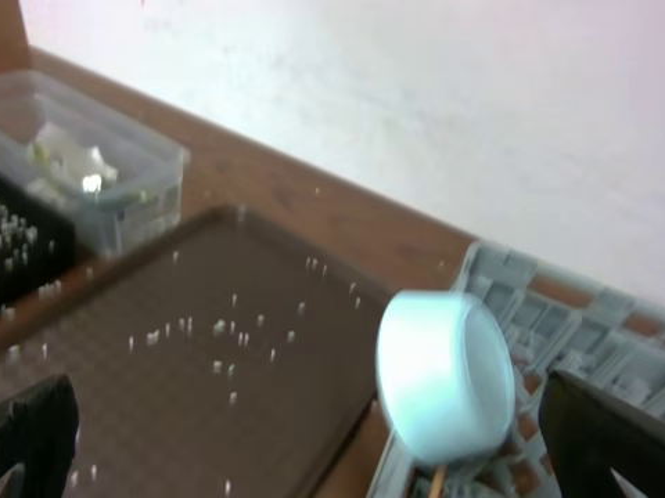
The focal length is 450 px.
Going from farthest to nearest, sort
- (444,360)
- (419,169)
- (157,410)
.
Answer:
(419,169) > (157,410) > (444,360)

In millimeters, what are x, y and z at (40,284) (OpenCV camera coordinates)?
(-301, 36, 447)

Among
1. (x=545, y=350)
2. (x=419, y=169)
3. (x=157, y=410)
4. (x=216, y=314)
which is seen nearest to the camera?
(x=157, y=410)

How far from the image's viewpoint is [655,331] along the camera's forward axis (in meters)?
0.454

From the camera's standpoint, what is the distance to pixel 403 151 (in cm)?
65.2

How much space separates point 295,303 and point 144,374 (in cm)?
17.0

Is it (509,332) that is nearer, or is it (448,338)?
(448,338)

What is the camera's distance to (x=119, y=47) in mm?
806

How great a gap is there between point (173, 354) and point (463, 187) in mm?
442

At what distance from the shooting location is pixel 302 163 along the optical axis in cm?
73.9

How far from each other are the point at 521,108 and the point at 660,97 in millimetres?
136

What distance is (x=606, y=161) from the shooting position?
543 millimetres

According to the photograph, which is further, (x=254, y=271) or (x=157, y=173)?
(x=254, y=271)

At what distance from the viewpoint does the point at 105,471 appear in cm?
33.0

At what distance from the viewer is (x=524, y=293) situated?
492 mm

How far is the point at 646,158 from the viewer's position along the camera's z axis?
1.720 ft

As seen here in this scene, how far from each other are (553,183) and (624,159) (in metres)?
0.078

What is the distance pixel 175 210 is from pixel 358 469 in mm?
354

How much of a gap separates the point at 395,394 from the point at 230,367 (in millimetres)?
197

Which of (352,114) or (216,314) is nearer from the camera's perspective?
(216,314)

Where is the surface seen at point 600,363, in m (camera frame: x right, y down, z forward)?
(0.278, 0.119, 0.477)

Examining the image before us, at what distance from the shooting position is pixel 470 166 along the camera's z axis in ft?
2.036

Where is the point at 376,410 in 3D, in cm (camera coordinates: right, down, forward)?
(4.0, 14.9, 41.7)
